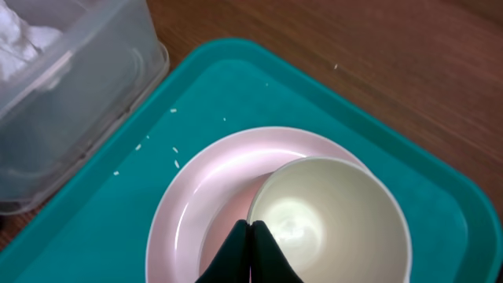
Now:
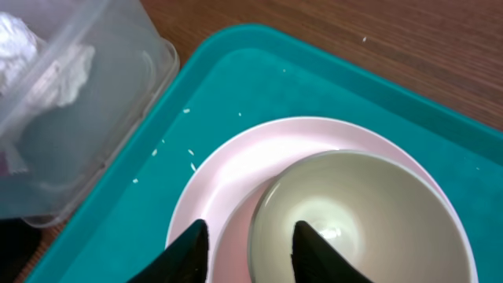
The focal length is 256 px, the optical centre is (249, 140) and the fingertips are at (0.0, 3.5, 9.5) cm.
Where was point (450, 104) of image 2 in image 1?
[397, 129]
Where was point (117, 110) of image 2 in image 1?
[104, 102]
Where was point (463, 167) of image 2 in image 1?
[404, 179]
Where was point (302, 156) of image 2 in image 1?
[285, 161]
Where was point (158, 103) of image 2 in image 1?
[146, 101]
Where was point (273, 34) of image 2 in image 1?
[261, 51]
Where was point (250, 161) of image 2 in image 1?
[231, 163]
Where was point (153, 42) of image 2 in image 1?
[148, 43]
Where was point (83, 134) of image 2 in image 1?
[68, 123]
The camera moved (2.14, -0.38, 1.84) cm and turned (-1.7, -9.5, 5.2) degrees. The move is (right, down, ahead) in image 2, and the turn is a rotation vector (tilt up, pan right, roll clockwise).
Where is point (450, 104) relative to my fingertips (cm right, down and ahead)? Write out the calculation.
Same point in image 1: (397, 129)
Lens distortion: small, but the point shifts too little to triangulate reliably
Depth by eye ≈ 19.3 cm
Right of the camera ≈ 15.4 cm
Down from the camera ≈ -2.8 cm
From the fingertips = (right, down, depth) − fingertips = (15.4, -2.8, 19.3) − (0.0, 3.5, 9.5) = (15.4, -6.3, 9.8) cm
Is that point where the fingertips would close? no
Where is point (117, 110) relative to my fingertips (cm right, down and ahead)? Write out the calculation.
Same point in image 1: (104, 102)
Lens distortion: small
Without the rotation = (104, 102) rotated by (1.7, 9.5, -5.2) degrees = (152, 108)
Shift in x = 152 − 117 = 35 px
Pixels from centre = 152 − 249 = -97 px
Depth = (focal length × move right − pixels from centre × move ahead) ÷ shift = (256 × 2.14 − (-97) × 1.84) ÷ 35 = (547.84 − (-178.48)) ÷ 35 = 726.32 ÷ 35 = 20.8 cm
Right of the camera = (x − centre x) × depth ÷ focal length = (117 − 249) × 20.8 ÷ 256 = -10.7 cm
Down from the camera = (y − centre y) × depth ÷ focal length = (110 − 140) × 20.8 ÷ 256 = -2.4 cm
From the fingertips = (right, down, depth) − fingertips = (-10.7, -2.4, 20.8) − (0.0, 3.5, 9.5) = (-10.7, -5.9, 11.3) cm
Is that point where the fingertips would close? no
